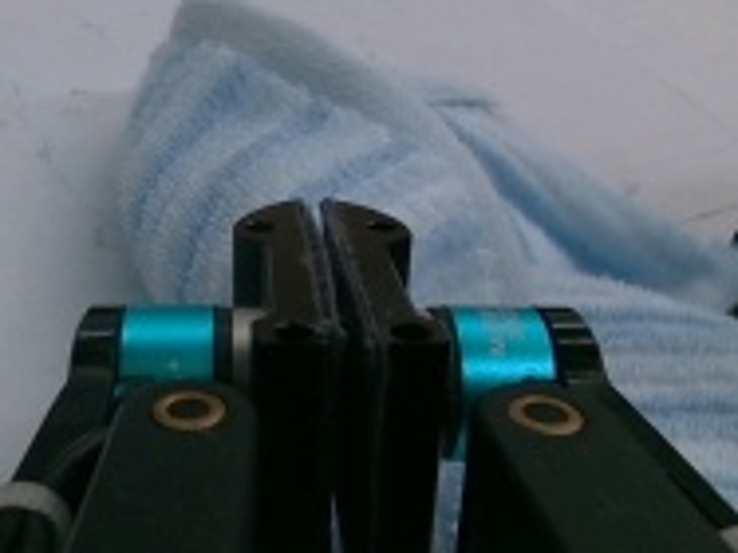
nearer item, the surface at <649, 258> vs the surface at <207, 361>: the surface at <207, 361>
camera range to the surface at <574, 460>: 0.070 meters
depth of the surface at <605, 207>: 0.211 meters
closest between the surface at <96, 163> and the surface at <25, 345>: the surface at <25, 345>
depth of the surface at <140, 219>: 0.164 meters
